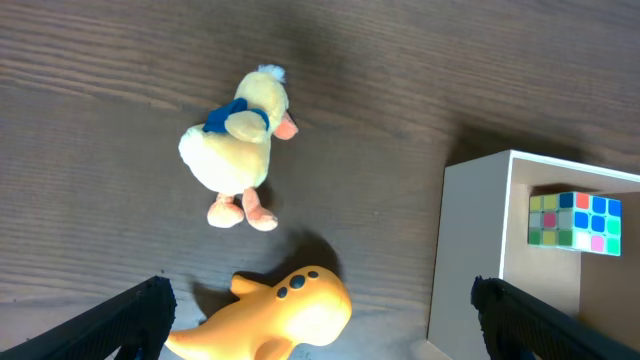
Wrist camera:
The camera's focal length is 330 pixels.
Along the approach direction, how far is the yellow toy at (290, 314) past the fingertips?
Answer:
11.4 cm.
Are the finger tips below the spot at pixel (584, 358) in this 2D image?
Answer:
No.
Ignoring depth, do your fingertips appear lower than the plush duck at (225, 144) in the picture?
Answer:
Yes.
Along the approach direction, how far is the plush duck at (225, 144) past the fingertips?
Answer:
17.7 cm.
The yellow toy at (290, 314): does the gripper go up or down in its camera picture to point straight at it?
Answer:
Down.
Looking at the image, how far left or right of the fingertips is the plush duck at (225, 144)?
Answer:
Left by 7.8 cm.
